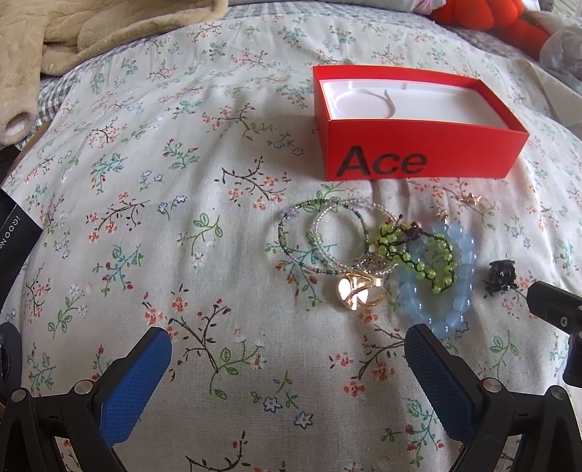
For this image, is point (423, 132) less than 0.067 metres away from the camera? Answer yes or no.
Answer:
no
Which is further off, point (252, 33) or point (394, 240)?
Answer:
point (252, 33)
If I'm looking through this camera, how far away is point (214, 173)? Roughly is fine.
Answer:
0.21 metres
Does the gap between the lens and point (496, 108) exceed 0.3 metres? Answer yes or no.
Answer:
no
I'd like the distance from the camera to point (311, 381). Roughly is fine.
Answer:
0.13 metres
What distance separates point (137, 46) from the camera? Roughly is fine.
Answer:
0.37 metres
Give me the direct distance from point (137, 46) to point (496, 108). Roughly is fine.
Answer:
0.58 metres
